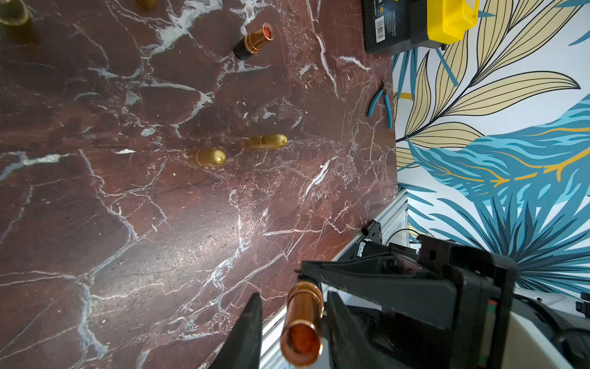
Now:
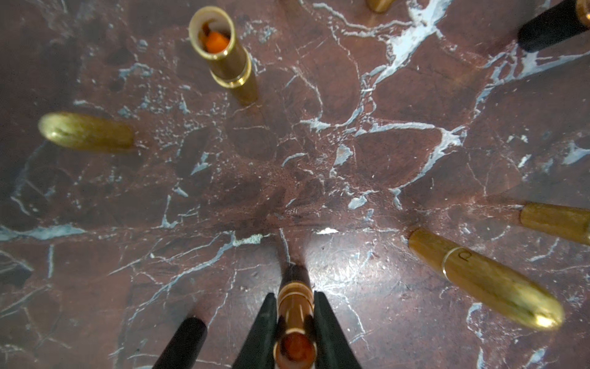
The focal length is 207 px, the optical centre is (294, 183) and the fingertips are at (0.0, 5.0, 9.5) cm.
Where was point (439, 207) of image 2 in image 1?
[205, 137]
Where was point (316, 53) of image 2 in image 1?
[96, 20]
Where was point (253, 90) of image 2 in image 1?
[31, 32]
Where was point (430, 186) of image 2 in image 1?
[197, 124]
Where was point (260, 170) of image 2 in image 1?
[49, 101]
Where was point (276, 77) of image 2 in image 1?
[56, 28]
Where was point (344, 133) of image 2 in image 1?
[131, 83]
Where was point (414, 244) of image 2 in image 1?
[193, 157]
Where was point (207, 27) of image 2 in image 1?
out of view
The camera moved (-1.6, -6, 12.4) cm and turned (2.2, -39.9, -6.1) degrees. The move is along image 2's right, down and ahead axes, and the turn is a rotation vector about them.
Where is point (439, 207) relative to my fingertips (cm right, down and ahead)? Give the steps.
In image 1: (205, 137)
Lens distortion: small
With the camera's turn undone = (205, 137) rotated by (-2.2, 39.9, 6.1) degrees = (361, 146)
Disparity in x = 361 - 439 = -78 px
Pixels from centre = 361 - 294 = 67 px
Depth = (focal length × move right - pixels from centre × move ahead) / disparity = (207 × (-1.6) - 67 × 12.4) / (-78) = (-331.2 - 830.8) / (-78) = -1162 / (-78) = 14.9 cm
Right of the camera = (x - centre x) × depth / focal length = (439 - 294) × 14.9 / 207 = 10.4 cm
Down from the camera = (y - centre y) × depth / focal length = (207 - 183) × 14.9 / 207 = 1.7 cm
From the fingertips = (right, down, depth) - fingertips = (10.4, 1.7, 14.9) - (0.0, 5.0, 9.5) = (10.4, -3.3, 5.4) cm
Between the fingers? no
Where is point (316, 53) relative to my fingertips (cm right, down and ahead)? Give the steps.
In image 1: (96, 20)
Lens distortion: small
With the camera's turn undone = (96, 20) rotated by (-2.2, 39.9, 6.1) degrees = (293, 64)
Disparity in x = 293 - 316 = -23 px
Pixels from centre = 293 - 294 = -1 px
Depth = (focal length × move right - pixels from centre × move ahead) / disparity = (207 × (-1.6) - (-1) × 12.4) / (-23) = (-331.2 - (-12.4)) / (-23) = -318.8 / (-23) = 13.9 cm
Right of the camera ≈ 1.5 cm
Down from the camera ≈ -8.2 cm
From the fingertips = (right, down, depth) - fingertips = (1.5, -8.2, 13.9) - (0.0, 5.0, 9.5) = (1.5, -13.2, 4.4) cm
Between the fingers? no
